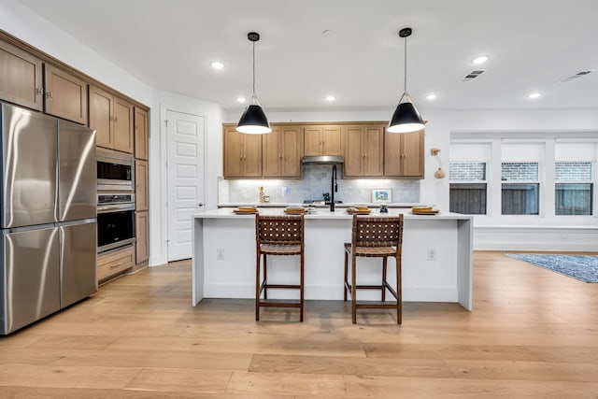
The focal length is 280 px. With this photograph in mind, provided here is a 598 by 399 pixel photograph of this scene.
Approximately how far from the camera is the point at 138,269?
4.00 metres

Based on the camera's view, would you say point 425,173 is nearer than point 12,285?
No

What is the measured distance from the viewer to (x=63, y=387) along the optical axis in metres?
1.60

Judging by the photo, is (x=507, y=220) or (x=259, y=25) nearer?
(x=259, y=25)

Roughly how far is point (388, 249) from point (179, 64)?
3.21m

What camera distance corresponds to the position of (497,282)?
347cm

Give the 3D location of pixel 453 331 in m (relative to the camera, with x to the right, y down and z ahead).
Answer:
(1.25, 1.07, 2.24)

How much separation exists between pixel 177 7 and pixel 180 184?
2692 mm

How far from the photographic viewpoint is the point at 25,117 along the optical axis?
2.20 m

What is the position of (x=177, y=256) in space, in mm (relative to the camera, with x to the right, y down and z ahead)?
(-1953, 920, 4473)

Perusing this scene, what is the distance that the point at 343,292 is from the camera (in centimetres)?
285

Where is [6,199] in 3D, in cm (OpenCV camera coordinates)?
(-218, 0, 207)

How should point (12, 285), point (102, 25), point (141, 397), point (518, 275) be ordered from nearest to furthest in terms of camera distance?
point (141, 397) < point (12, 285) < point (102, 25) < point (518, 275)

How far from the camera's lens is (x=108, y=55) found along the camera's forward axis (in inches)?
127

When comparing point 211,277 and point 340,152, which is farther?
point 340,152

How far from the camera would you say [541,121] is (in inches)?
207

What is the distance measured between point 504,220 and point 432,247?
3.99m

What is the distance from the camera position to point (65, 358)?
1877 mm

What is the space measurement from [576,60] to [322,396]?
4484 millimetres

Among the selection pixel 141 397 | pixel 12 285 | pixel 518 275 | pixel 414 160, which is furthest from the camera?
pixel 414 160

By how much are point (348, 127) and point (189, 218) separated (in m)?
3.22

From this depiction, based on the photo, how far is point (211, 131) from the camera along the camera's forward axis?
4879mm

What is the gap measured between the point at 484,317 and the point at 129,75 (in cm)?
497
